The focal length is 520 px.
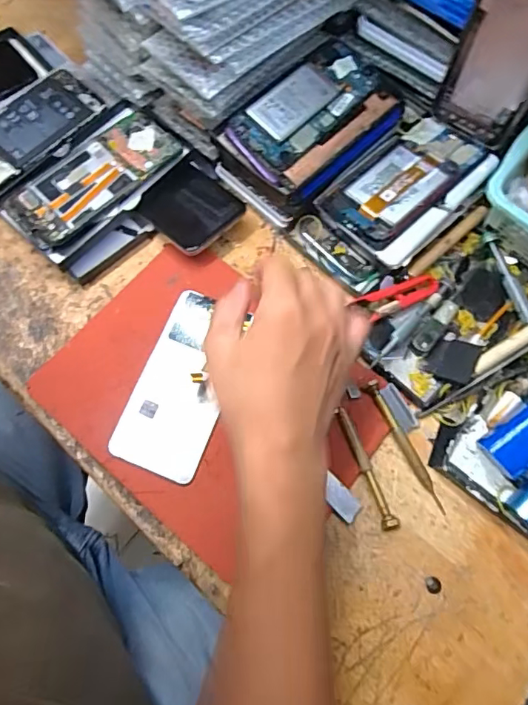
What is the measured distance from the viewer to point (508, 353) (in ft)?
1.49

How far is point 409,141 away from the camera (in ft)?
1.68

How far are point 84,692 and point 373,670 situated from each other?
19.5 cm

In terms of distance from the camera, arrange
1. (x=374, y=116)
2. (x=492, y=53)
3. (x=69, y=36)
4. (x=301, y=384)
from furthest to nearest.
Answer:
(x=69, y=36) > (x=374, y=116) > (x=492, y=53) > (x=301, y=384)

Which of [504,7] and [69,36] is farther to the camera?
[69,36]

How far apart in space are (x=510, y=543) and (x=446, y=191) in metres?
0.30

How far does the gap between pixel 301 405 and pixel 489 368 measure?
0.21 metres

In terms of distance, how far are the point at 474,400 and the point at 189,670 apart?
337 mm

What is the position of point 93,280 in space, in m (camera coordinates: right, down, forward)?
(-0.161, -0.069, 0.466)

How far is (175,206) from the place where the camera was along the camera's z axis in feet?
2.11

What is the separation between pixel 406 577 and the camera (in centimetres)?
41.8

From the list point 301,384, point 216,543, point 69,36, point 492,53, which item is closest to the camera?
point 301,384

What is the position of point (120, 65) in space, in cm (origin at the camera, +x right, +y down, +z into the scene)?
(-14.9, -29.6, 49.5)

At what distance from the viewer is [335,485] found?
42.2 cm

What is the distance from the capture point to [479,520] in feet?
1.43

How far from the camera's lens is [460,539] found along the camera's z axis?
43.0 cm

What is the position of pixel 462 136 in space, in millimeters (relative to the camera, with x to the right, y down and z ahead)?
(187, -211, 506)

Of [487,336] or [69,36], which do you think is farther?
[69,36]

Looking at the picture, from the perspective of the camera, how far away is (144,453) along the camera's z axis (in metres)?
0.42

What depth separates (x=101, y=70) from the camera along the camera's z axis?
0.51 m

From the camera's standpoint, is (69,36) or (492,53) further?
(69,36)

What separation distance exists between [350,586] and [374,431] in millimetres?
116

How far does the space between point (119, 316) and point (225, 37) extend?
25.3 centimetres
